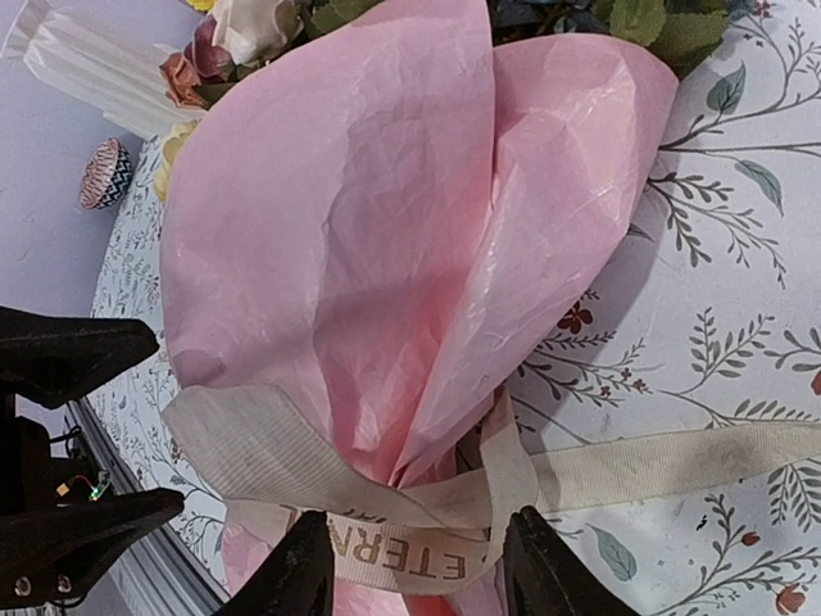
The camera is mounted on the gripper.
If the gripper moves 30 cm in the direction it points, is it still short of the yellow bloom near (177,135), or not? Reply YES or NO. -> NO
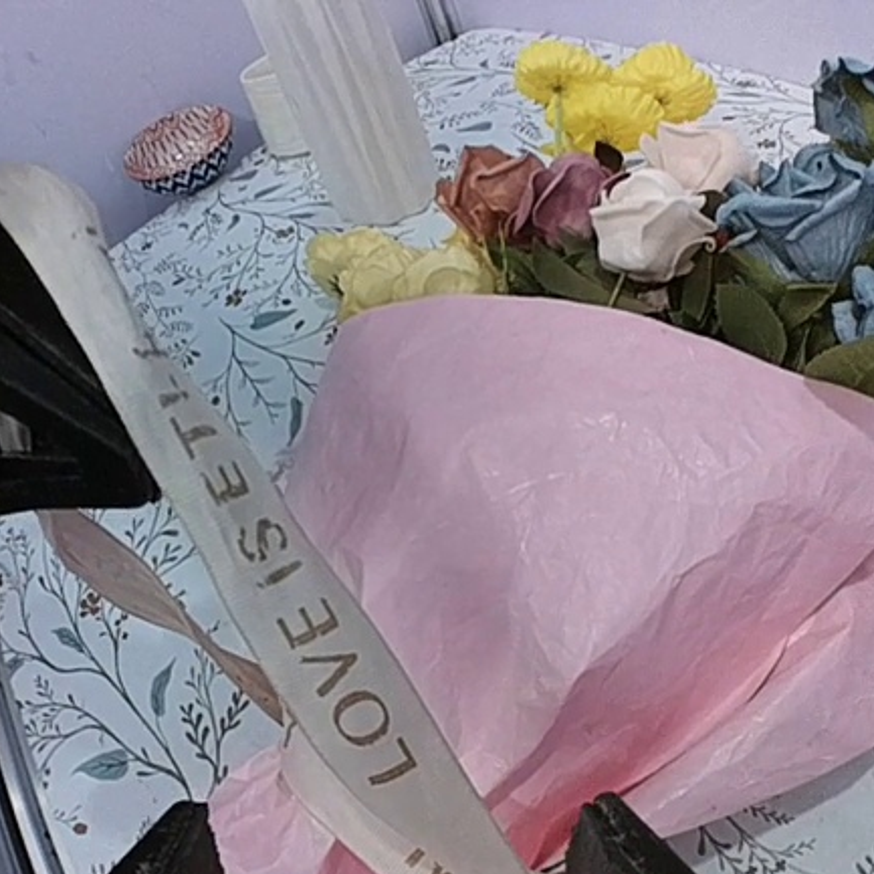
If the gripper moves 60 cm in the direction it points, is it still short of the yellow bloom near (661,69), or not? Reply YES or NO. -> NO
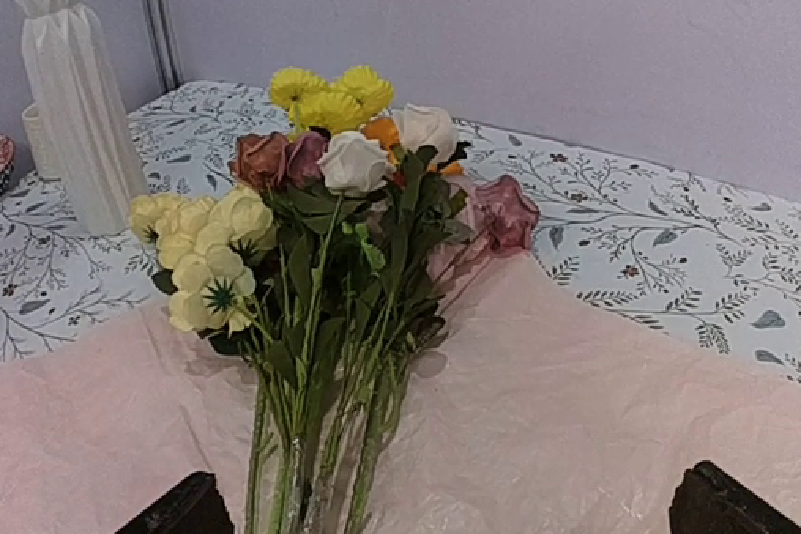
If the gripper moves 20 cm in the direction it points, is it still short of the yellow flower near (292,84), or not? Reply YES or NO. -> YES
